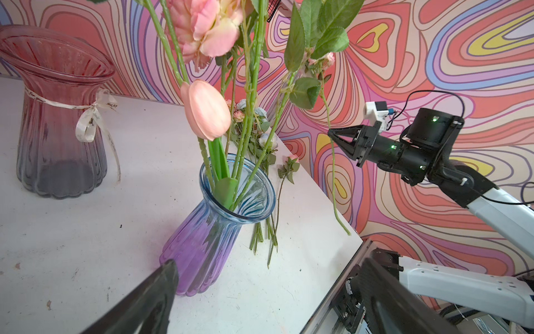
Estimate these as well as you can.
Would you be wrong to say the reddish vase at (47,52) is in neither the centre nor the right of the picture? -> no
Would cropping away the right half of the photo leave the reddish vase in it? -> yes
